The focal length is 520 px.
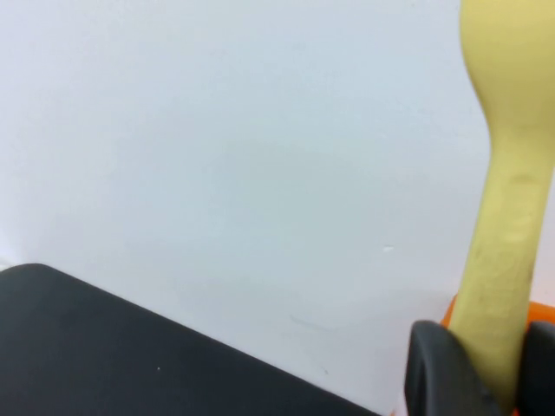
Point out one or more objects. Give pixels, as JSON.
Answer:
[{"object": "spoon", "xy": [511, 174]}]

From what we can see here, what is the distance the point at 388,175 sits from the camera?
0.299 meters

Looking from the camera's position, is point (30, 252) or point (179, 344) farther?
point (30, 252)

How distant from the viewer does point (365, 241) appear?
32.6cm

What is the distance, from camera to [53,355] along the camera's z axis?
0.412 meters

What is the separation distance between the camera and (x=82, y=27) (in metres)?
0.371

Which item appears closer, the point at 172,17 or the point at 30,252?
the point at 172,17

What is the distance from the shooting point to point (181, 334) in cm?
43.3

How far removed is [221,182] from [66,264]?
234 mm

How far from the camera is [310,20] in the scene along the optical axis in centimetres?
27.8

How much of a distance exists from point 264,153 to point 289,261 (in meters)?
0.079

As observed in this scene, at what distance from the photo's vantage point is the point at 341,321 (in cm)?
36.5

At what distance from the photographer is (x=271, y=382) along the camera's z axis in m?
0.381

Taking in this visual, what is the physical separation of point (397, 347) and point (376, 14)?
0.680 feet

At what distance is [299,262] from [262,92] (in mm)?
118

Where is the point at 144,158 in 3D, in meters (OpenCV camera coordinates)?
(-0.100, -0.046, 0.400)

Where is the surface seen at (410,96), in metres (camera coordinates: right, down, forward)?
(0.069, -0.063, 0.270)

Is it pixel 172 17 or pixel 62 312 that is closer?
pixel 172 17
